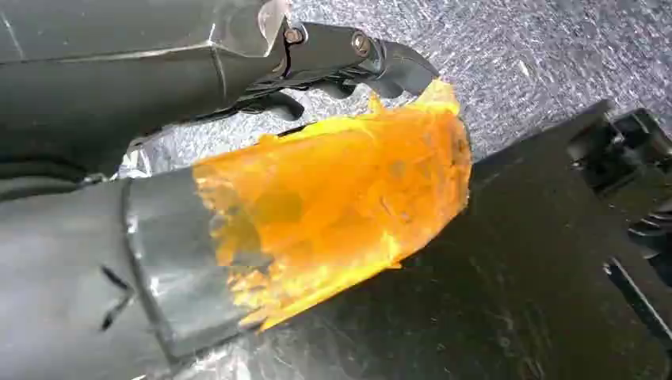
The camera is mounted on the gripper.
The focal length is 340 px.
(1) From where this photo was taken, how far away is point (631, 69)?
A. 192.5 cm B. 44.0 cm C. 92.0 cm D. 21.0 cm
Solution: B
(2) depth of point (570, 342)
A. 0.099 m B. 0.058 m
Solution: A
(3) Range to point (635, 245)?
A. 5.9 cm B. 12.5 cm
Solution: B
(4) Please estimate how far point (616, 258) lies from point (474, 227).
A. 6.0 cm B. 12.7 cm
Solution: A
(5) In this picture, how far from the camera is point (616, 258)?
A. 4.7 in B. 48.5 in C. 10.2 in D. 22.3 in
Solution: A
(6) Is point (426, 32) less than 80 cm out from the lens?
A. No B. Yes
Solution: B
